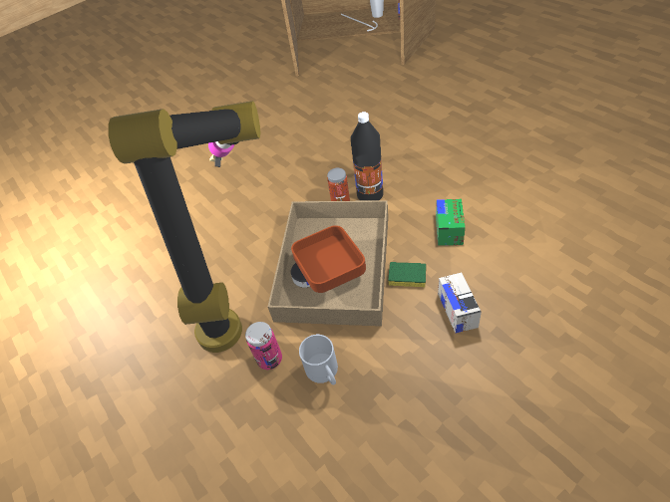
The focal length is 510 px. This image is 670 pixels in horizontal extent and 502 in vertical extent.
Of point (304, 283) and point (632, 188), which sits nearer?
point (304, 283)

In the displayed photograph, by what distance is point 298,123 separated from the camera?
6.568 feet

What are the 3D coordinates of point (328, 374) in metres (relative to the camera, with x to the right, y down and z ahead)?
(-0.016, 0.292, 1.205)

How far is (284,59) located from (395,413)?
174.2 centimetres

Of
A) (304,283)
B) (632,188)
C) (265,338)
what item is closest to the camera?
(265,338)

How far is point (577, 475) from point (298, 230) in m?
0.982

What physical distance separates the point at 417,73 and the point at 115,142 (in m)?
1.468

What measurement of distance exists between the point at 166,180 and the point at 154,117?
0.450 feet

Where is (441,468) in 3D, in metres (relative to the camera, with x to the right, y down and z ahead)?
(0.230, 0.474, 1.116)

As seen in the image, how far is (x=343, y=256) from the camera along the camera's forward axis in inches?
58.17

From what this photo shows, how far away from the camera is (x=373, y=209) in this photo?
5.211 feet

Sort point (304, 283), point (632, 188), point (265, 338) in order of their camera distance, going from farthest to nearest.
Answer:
point (632, 188)
point (304, 283)
point (265, 338)

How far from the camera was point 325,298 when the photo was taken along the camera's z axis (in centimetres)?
143.8

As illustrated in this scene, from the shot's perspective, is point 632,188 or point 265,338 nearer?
point 265,338

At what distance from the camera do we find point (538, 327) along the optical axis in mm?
1310

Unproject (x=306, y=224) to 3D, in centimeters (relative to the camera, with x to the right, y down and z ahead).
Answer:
(-9.2, -8.5, 163.4)

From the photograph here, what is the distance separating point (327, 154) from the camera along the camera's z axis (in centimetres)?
185.3

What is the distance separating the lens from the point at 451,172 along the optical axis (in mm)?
1714

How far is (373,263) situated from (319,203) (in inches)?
10.35

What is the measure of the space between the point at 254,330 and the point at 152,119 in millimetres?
545

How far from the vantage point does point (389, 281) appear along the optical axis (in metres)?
1.429

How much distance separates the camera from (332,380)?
1.210 meters
